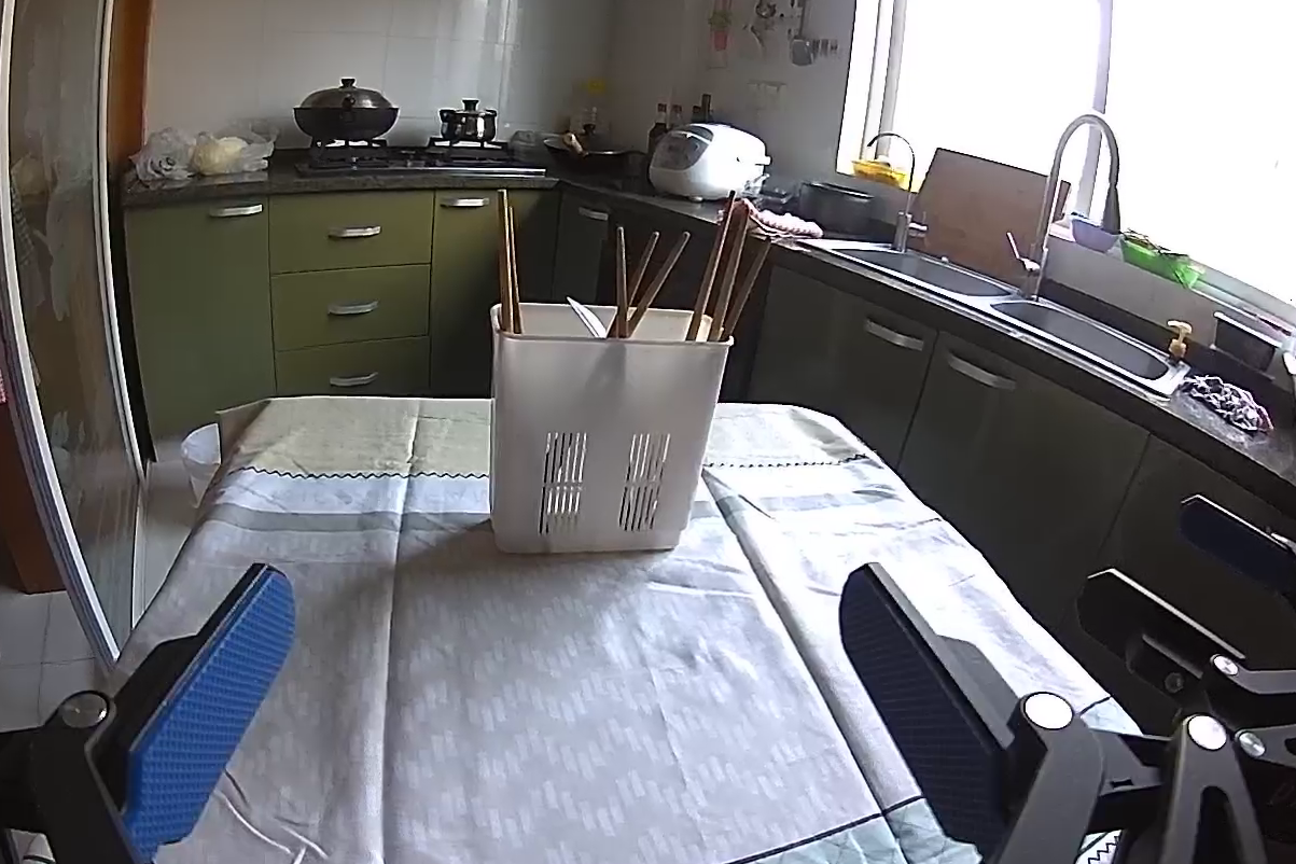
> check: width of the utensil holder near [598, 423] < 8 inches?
Yes.
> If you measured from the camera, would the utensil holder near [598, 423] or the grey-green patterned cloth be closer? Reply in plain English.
the grey-green patterned cloth
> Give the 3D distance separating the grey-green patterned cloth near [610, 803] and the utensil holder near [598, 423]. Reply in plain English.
8.6 inches or so.
